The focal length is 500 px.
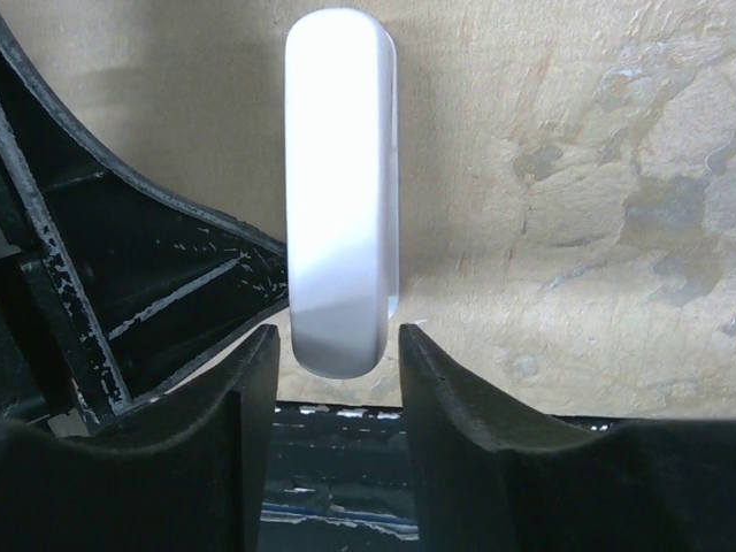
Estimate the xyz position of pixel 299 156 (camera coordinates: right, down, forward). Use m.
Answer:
(-0.018, -0.031, 0.128)

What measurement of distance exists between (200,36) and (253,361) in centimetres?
12.4

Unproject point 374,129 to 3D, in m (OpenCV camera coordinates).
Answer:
(0.001, -0.037, 0.128)

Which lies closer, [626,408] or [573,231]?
[573,231]

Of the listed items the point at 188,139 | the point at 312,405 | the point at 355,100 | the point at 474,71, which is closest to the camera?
the point at 355,100

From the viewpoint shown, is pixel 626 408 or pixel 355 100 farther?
pixel 626 408

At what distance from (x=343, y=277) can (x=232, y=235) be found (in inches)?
1.63

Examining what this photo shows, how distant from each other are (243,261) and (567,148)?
11.2 cm

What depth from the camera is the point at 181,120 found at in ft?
0.601

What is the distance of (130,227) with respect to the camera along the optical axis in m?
0.132

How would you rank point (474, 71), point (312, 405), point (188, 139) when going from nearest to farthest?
point (474, 71) < point (188, 139) < point (312, 405)

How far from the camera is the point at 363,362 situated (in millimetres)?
138

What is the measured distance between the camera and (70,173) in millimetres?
117

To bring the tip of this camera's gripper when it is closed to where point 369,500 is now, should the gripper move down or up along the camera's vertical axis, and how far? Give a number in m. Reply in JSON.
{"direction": "down", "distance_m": 0.089}

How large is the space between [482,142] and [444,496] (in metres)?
0.129

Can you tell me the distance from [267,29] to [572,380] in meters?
0.172

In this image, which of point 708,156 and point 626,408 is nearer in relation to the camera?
point 708,156

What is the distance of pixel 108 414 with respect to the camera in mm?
128

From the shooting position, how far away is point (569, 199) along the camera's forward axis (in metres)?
0.174

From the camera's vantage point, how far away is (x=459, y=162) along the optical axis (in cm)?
17.5

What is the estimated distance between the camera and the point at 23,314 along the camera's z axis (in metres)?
0.112

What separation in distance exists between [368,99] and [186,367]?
9.2 cm

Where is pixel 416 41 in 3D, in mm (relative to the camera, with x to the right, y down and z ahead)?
(16, -75, 163)

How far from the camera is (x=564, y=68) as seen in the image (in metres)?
0.160

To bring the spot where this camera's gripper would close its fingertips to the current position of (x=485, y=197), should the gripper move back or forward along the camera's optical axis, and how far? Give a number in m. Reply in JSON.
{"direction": "forward", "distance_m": 0.029}

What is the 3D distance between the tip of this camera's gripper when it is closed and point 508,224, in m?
0.076

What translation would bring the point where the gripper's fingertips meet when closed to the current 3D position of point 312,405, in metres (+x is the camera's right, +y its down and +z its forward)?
(-0.017, 0.041, 0.075)
